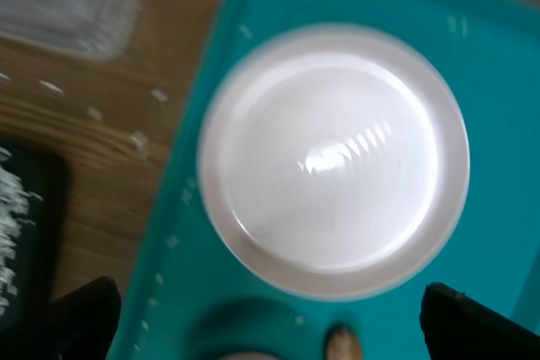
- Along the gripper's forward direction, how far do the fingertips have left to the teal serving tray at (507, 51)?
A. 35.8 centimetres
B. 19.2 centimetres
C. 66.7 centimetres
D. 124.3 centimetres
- B
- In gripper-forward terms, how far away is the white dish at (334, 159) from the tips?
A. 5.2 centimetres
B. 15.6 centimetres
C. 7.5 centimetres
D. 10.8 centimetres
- B
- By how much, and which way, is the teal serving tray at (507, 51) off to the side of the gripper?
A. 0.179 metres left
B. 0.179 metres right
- B
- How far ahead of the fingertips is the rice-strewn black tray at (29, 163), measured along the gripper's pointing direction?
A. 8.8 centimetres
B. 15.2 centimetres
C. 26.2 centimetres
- B
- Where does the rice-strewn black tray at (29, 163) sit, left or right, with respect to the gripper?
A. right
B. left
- B
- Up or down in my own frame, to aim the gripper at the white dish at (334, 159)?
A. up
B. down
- B
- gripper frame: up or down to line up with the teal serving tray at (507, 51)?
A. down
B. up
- B
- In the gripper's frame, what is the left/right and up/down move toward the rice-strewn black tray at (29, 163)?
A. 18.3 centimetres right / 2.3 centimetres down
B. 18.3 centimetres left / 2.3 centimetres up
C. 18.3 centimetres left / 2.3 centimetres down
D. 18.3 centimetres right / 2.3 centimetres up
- C
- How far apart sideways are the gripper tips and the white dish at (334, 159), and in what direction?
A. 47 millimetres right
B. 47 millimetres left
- A
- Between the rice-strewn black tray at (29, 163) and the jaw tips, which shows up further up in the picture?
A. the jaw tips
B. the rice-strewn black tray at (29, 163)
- B
